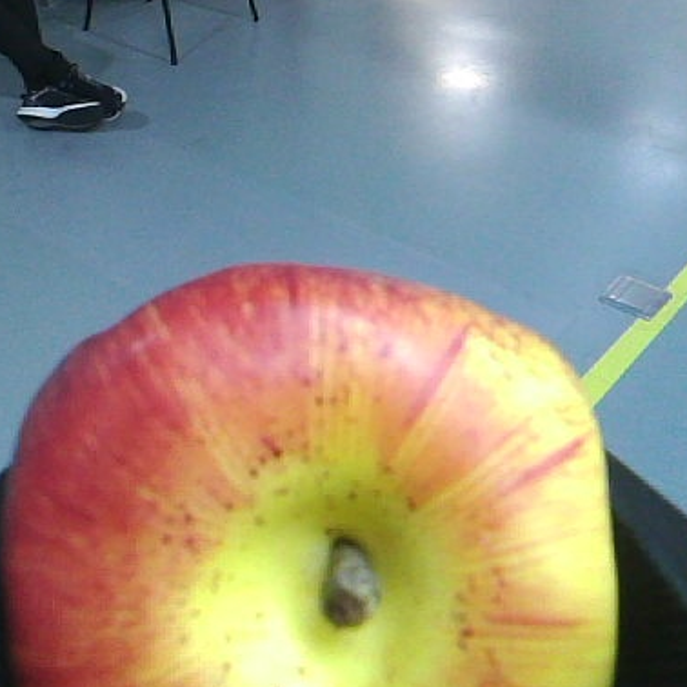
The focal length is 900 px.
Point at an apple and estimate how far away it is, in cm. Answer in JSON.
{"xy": [306, 495], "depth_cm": 9.0}
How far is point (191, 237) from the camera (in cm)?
219.8
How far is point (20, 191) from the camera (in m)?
2.40
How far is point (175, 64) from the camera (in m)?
3.06
